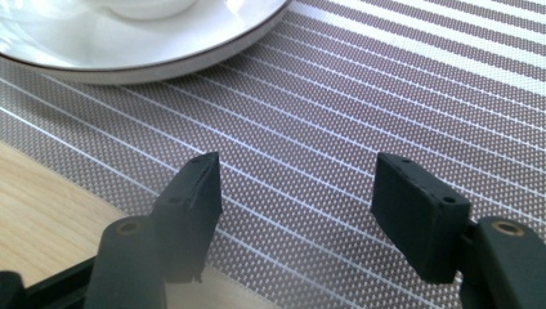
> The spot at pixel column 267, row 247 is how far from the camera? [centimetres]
10.8 centimetres
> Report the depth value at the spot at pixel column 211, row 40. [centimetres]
15.2 centimetres
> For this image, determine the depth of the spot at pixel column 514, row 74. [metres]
0.156 metres
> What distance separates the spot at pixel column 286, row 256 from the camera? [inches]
4.2 inches
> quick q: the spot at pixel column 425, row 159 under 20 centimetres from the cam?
yep
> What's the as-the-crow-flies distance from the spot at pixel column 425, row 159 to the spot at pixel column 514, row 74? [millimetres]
85 millimetres
